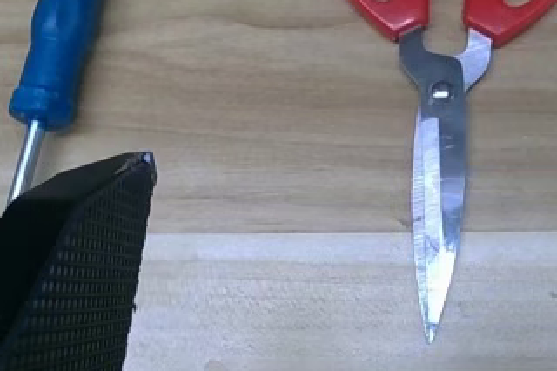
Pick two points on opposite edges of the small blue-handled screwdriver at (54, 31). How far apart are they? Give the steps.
Actual size ~ 1.7 cm
Edge pixels: (31, 24), (91, 42)
Size in pixels = sqrt((91 - 31)**2 + (42 - 24)**2) = 63 px
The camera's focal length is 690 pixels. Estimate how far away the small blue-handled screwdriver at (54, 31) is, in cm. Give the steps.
Depth = focal length * actual size / size in pixels = 690 * 1.7 / 63 = 18.6 cm
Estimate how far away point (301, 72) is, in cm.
20.7
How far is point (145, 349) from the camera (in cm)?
18.2
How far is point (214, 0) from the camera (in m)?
0.220
